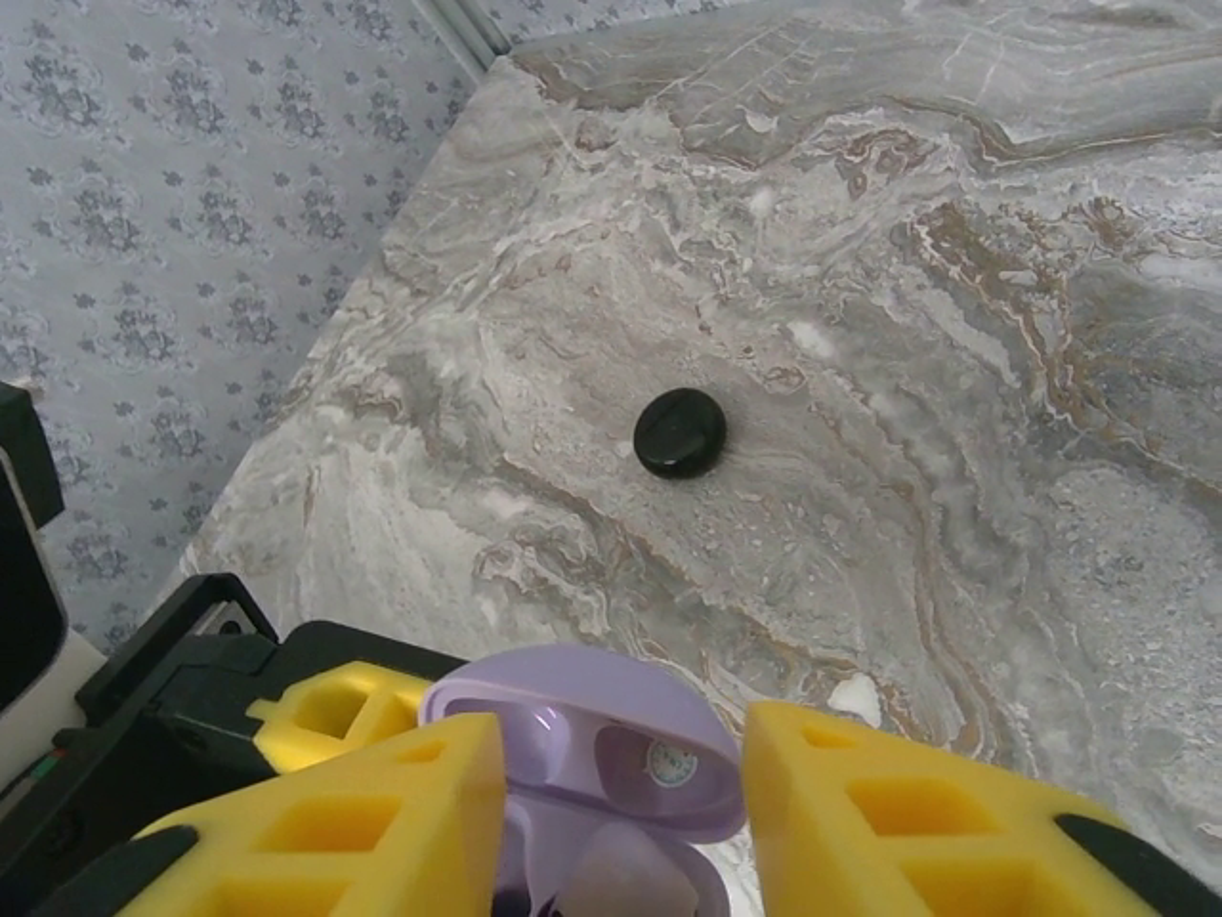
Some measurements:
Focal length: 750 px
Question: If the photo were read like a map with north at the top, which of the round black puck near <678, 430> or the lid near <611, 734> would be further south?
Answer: the lid

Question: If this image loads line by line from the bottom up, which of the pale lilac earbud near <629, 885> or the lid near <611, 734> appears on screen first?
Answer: the pale lilac earbud

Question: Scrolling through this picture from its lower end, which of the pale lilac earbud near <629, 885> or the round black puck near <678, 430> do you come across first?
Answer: the pale lilac earbud

